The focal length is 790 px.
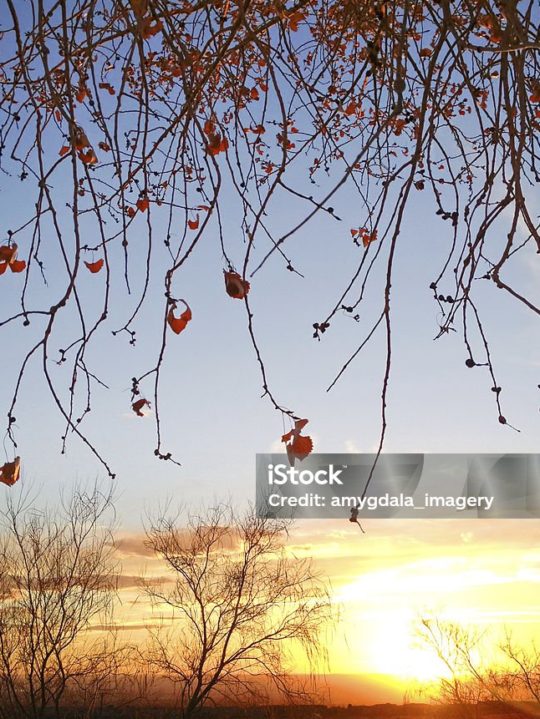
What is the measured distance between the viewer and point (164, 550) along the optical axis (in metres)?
10.9

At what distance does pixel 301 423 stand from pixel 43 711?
10.9m

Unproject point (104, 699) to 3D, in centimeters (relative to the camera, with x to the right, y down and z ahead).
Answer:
(-234, 482, 1130)

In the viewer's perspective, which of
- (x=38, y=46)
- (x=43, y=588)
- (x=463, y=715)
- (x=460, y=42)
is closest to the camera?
(x=460, y=42)

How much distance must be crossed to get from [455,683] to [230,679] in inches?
157

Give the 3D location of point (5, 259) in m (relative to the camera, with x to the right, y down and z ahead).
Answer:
(-0.46, -0.17, 1.37)

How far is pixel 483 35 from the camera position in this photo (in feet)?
7.32

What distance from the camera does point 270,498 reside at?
10949 millimetres

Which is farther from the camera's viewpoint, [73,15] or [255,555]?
[255,555]

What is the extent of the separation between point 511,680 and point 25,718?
780cm

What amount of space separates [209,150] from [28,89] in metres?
0.34

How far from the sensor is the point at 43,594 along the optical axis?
10.6 meters

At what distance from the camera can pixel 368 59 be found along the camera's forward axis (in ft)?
4.76

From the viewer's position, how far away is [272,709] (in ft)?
43.6

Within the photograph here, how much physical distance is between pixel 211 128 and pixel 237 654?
33.8 ft

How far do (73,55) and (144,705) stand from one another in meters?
11.5

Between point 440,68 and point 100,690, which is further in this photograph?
point 100,690

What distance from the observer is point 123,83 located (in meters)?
1.14

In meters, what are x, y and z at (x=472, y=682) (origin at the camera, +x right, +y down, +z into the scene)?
(3.25, 5.19, 12.71)

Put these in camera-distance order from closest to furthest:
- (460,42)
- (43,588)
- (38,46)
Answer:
(460,42), (38,46), (43,588)

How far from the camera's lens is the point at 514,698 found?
12798mm

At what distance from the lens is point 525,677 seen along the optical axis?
12443mm

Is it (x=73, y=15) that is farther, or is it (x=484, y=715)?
(x=484, y=715)
